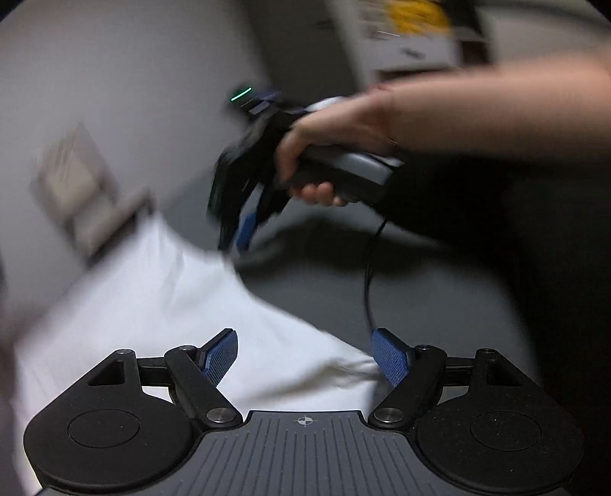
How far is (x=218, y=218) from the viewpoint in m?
0.278

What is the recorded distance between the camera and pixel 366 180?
224 millimetres

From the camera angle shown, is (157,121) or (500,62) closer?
(500,62)

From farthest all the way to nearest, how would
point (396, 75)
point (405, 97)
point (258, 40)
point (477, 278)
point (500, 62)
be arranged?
1. point (258, 40)
2. point (396, 75)
3. point (500, 62)
4. point (477, 278)
5. point (405, 97)

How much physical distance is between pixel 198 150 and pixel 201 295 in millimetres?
1832

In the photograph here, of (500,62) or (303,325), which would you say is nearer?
(303,325)

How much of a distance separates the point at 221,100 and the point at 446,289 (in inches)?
88.93

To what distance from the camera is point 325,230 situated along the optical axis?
0.385m

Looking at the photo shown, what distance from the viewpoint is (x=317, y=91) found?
215.8 cm

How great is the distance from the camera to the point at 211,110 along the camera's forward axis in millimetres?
1854

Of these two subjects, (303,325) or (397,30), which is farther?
(397,30)

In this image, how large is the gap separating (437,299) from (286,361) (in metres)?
0.154

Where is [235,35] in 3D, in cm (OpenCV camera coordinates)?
(-60.4, -199.7, 181.9)

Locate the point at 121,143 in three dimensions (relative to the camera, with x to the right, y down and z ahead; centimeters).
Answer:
(-111.6, -75.5, 136.8)

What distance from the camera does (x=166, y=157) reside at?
1647mm

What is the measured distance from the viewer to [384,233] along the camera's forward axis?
345 millimetres

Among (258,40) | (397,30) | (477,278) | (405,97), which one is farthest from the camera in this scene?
(258,40)

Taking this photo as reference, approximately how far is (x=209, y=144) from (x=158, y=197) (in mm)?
578

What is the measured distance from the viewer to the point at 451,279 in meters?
0.264

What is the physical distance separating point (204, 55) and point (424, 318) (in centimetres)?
236.3

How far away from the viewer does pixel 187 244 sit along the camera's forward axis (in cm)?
48.2

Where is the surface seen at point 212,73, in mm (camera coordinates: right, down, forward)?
(-716, -1510, 1773)

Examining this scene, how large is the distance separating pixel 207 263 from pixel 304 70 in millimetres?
2349
